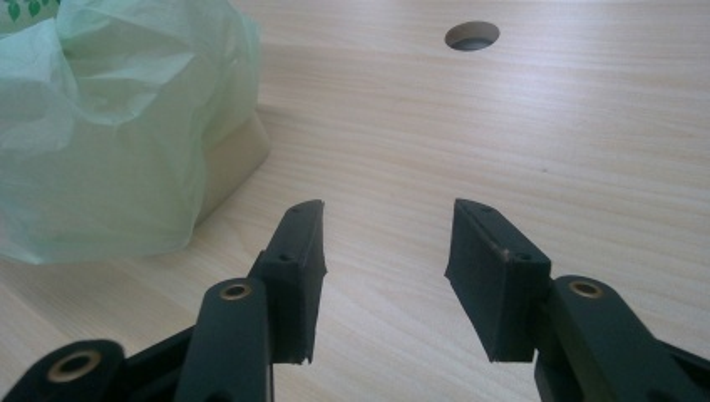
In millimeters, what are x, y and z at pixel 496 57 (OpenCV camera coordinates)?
(125, -126, 318)

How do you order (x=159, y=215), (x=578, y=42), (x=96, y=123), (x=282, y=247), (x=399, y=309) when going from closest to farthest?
(x=282, y=247) → (x=96, y=123) → (x=399, y=309) → (x=159, y=215) → (x=578, y=42)

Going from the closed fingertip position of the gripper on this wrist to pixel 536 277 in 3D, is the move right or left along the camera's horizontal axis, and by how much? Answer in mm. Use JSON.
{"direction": "right", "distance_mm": 27}

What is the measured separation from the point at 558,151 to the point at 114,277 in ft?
1.100

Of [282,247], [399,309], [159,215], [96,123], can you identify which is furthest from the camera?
[159,215]

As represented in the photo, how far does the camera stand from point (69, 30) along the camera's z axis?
0.563 feet

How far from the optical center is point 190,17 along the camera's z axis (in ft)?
0.673

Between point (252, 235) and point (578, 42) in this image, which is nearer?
point (252, 235)

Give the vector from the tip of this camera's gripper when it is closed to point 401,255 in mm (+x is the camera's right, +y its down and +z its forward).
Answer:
(20, 27, 117)

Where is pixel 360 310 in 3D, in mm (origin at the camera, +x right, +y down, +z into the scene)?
(4, 64, 215)

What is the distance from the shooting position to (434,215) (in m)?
0.241

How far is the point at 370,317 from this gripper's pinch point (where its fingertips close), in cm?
11.6

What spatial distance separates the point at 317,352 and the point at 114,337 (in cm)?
14.6

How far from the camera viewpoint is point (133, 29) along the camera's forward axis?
0.185 m

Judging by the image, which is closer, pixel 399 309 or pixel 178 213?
pixel 399 309

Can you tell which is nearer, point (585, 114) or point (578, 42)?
point (585, 114)

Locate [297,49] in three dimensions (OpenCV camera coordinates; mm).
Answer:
(-64, -170, 406)

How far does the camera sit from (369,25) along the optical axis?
1.312 ft

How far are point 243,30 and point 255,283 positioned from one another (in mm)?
236

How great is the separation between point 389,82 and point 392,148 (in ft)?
0.272

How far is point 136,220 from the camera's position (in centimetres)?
22.2

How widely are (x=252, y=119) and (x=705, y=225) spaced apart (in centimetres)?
29.5

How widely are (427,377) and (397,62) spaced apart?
27.5 centimetres

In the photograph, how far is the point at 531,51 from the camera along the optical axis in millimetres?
312

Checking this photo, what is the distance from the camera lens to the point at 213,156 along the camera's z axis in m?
0.265

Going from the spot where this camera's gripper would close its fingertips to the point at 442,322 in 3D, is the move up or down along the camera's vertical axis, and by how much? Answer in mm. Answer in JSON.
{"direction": "down", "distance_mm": 60}

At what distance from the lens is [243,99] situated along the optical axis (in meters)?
0.263
